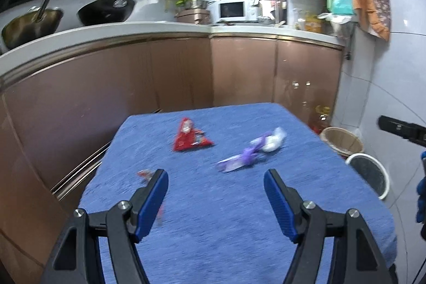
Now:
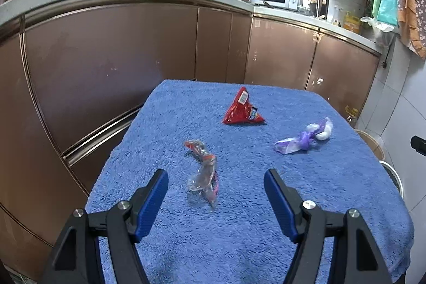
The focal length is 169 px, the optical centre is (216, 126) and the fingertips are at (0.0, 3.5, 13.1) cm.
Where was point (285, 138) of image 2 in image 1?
[229, 156]
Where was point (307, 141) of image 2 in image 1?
[248, 157]
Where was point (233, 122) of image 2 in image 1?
[182, 149]
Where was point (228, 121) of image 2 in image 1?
[178, 149]
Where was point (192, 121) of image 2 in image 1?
[149, 152]
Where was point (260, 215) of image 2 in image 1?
[198, 228]
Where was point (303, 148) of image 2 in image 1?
[247, 164]
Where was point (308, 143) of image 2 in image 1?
[250, 158]
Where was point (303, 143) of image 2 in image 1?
[245, 159]
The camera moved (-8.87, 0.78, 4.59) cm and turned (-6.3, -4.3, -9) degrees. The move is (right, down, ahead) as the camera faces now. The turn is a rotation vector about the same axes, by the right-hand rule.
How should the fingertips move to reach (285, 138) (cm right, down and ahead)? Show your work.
Same point in image 1: (229, 156)
Lens distortion: too large to triangulate
Estimated depth ≈ 33.1 cm
Right of the camera ≈ 14.4 cm
Down from the camera ≈ 2.5 cm
From the fingertips = (right, down, depth) − fingertips = (14.4, 2.5, 33.1) − (0.0, 3.5, 13.1) = (14.4, -1.0, 20.0) cm
If I closed now, would that point be between the fingertips? no
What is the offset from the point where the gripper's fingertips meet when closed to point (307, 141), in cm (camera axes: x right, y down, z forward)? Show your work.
Same point in image 1: (248, 157)
Lens distortion: too large to triangulate
Estimated depth ≈ 28.7 cm
Right of the camera ≈ 17.3 cm
Down from the camera ≈ 2.9 cm
From the fingertips = (right, down, depth) − fingertips = (17.3, 2.9, 28.7) − (0.0, 3.5, 13.1) = (17.3, -0.6, 15.6) cm
If I closed now, would that point be between the fingertips? no
